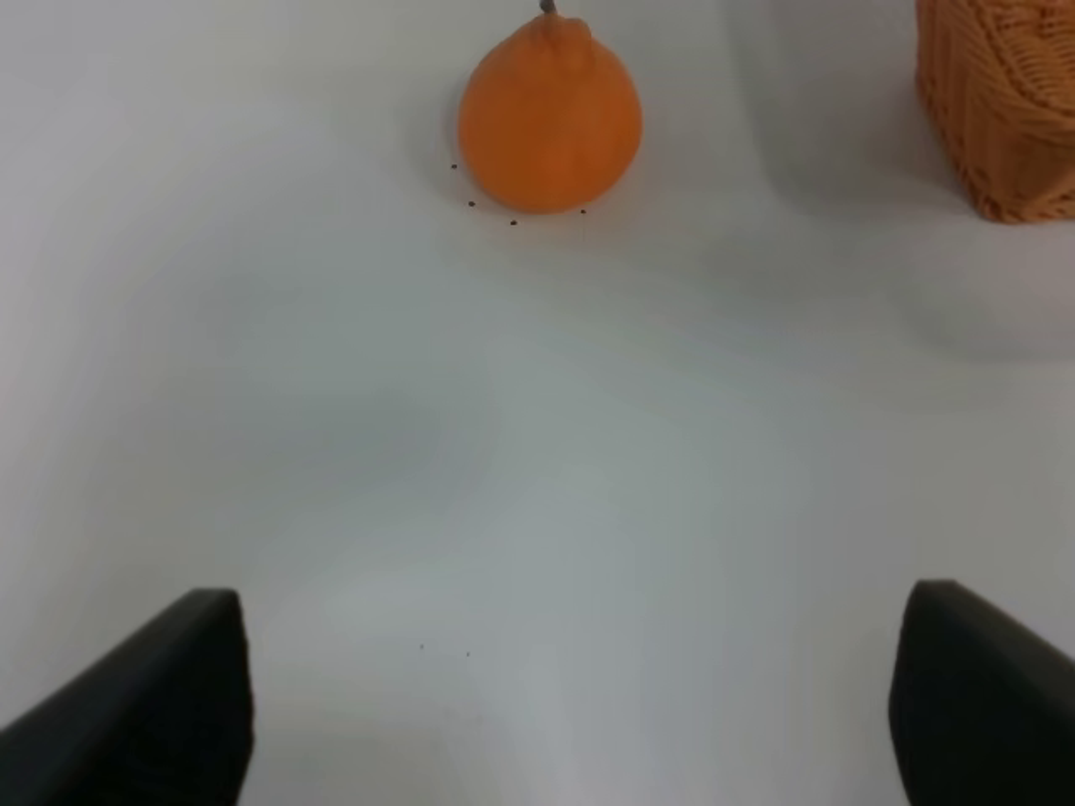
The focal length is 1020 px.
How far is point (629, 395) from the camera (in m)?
0.423
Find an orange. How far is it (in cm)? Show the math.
Location: (550, 118)
Edge pixels: (481, 187), (615, 57)
Span in the image = √((615 - 481)² + (187 - 57)²) = 187 px
True span ≈ 8.2 cm
Distance = focal length · true span / span in the image = 1020 · 8.2 / 187 = 44.7 cm
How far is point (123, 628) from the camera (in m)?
0.371
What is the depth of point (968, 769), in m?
0.106
